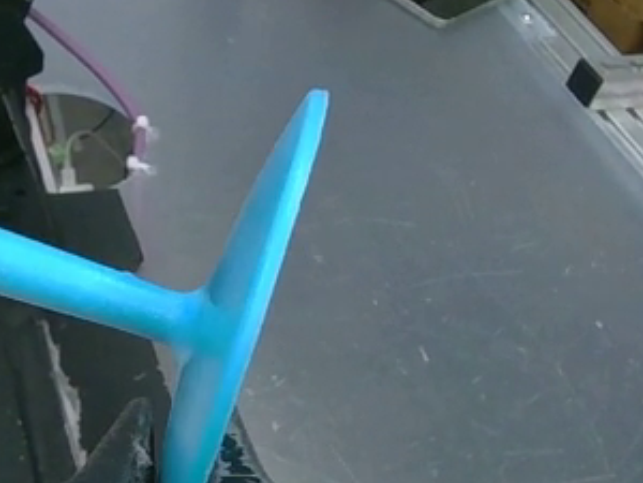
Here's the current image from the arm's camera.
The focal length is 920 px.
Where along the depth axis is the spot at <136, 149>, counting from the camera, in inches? The depth is 22.0 inches.
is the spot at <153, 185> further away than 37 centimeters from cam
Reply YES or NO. YES
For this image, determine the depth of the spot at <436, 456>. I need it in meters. That's 0.462 meters.
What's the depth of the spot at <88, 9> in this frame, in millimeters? 655 millimeters.
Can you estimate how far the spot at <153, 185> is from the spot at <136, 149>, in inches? 1.3 inches
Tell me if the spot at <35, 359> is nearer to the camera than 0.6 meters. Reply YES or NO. YES
